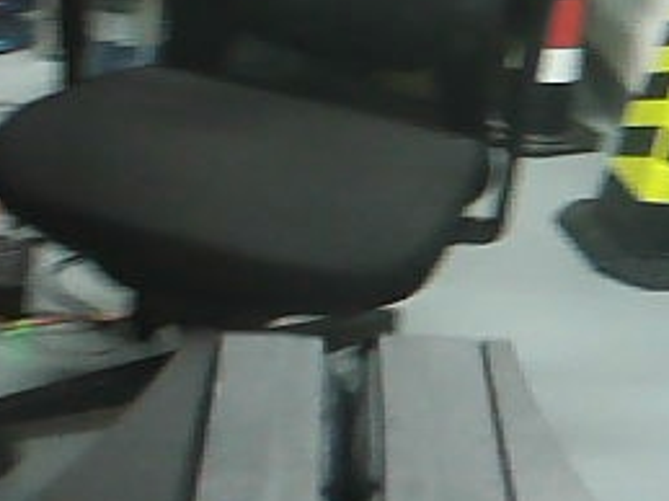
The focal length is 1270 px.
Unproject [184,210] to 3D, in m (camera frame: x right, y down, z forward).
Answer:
(-0.140, -0.038, 1.192)

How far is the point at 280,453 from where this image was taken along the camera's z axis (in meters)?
0.102

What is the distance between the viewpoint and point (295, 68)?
1589 mm

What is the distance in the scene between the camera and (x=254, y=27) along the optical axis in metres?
1.568

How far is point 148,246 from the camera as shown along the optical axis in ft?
3.913

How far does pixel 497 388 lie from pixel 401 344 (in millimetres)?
10

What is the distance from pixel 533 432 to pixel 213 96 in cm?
138.7

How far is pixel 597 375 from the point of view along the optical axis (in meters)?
1.901

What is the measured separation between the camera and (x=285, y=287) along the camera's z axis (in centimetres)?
115.9

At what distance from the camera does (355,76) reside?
5.195ft

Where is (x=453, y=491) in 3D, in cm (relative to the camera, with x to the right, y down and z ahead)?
(0.9, 1.8, 9.8)

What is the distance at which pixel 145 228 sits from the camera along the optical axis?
1184mm

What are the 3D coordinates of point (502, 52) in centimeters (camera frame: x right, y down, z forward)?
(20.2, -23.8, 152.0)

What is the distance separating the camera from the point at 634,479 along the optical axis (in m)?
1.679

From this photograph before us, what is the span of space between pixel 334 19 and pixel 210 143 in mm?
291
